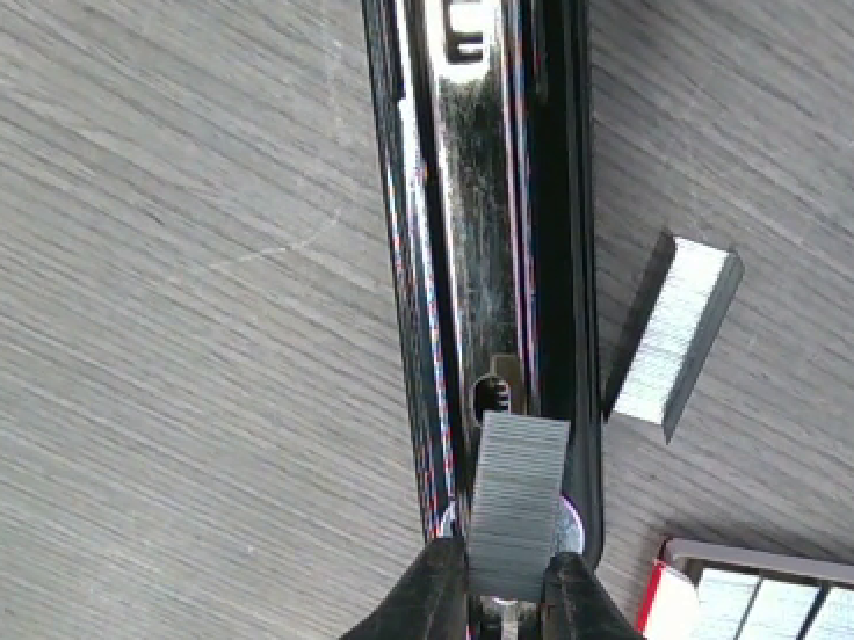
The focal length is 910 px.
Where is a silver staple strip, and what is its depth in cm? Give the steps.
Pixel: (525, 448)
Edge pixels: (504, 596), (528, 417)
Span in the image = sqrt((528 - 504)**2 + (596 - 417)**2) = 181 px
Real span ~ 2.8 cm
Depth = focal length * real span / span in the image = 910 * 2.8 / 181 = 14.1 cm
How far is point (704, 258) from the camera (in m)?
0.157
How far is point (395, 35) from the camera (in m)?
0.113
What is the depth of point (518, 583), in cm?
13.7
